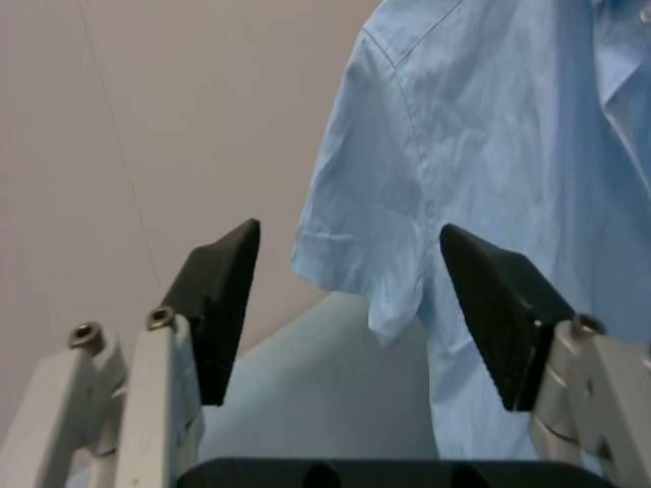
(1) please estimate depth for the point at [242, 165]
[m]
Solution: roughly 0.633 metres
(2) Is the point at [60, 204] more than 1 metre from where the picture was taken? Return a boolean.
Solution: false
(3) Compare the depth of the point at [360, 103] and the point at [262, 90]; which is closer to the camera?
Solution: the point at [360, 103]
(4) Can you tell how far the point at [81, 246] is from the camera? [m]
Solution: roughly 0.478 metres
